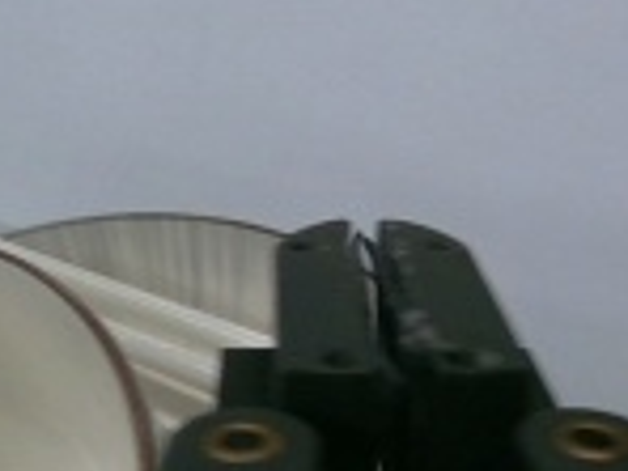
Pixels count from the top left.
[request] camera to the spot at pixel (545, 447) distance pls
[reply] ~7.4 cm.
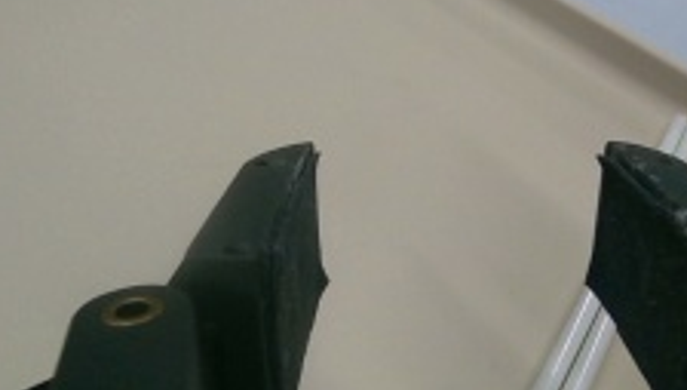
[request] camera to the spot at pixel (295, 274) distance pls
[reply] ~9.1 cm.
